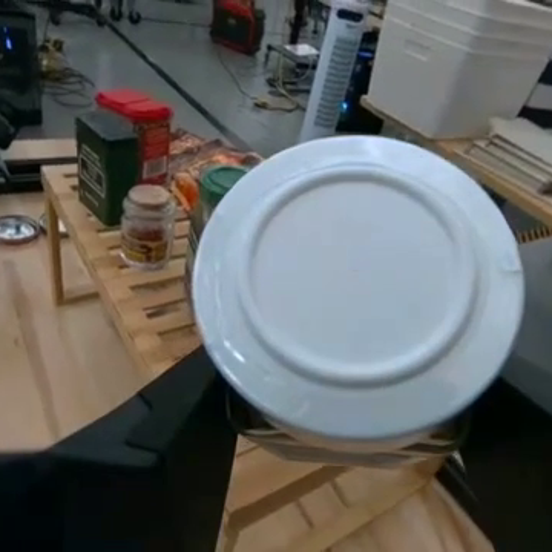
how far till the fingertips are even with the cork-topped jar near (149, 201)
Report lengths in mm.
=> 274 mm
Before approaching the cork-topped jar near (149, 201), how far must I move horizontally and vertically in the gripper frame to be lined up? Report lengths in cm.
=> 11.8 cm to the left / 2.4 cm down
